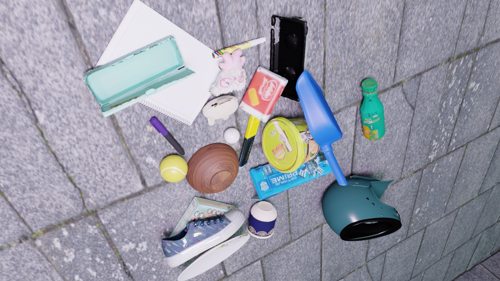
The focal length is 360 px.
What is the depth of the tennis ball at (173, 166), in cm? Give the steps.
Opposite edges: (159, 168), (188, 168)
Actual size ≈ 6.8 cm
Size in the image = 188 - 159 = 29 px
Distance from the camera = focal length * actual size / size in the image = 360 * 6.8 / 29 = 84.4 cm
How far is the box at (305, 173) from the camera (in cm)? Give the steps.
Opposite edges: (252, 198), (330, 167)
Actual size ≈ 25.3 cm
Size in the image = sqrt((330 - 252)^2 + (198 - 167)^2) = 84 px
Distance from the camera = focal length * actual size / size in the image = 360 * 25.3 / 84 = 108.4 cm
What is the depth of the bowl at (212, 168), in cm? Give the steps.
Opposite edges: (187, 167), (238, 167)
Actual size ≈ 13.1 cm
Size in the image = 238 - 187 = 51 px
Distance from the camera = focal length * actual size / size in the image = 360 * 13.1 / 51 = 92.5 cm
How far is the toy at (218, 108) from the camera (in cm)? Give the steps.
Opposite edges: (204, 116), (237, 99)
Actual size ≈ 8.6 cm
Size in the image = sqrt((237 - 204)^2 + (116 - 99)^2) = 37 px
Distance from the camera = focal length * actual size / size in the image = 360 * 8.6 / 37 = 83.7 cm
